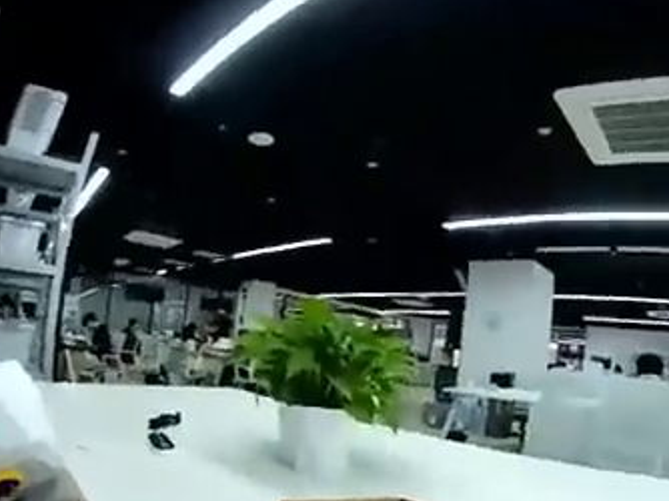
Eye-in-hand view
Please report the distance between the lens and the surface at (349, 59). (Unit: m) Roughly 2.421 m from the viewpoint.
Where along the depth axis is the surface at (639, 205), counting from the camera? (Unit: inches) Around 117.6 in.
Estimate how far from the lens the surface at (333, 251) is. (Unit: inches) I'd estimate 214.4 in.
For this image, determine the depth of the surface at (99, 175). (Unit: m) About 3.884 m.
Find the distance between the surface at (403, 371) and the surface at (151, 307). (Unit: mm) Straight line: 5291 mm.
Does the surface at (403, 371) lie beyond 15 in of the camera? yes
